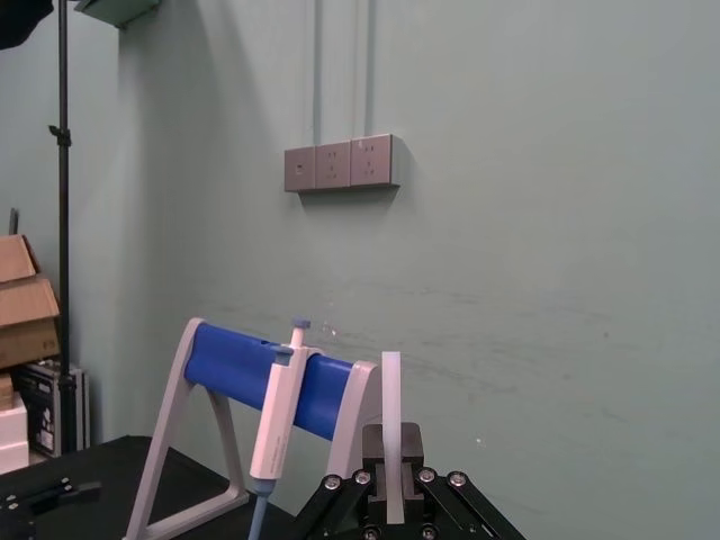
Of the spot at pixel [383, 233] and the spot at pixel [169, 158], the one farther from the camera is the spot at pixel [169, 158].
The range from the camera to the spot at pixel [316, 383] is 411mm.
Checking the spot at pixel [43, 268] against the spot at pixel [558, 279], the one with less depth is the spot at pixel [558, 279].
Of the spot at pixel [304, 308] and the spot at pixel [74, 237], the one with the larger depth is the spot at pixel [74, 237].
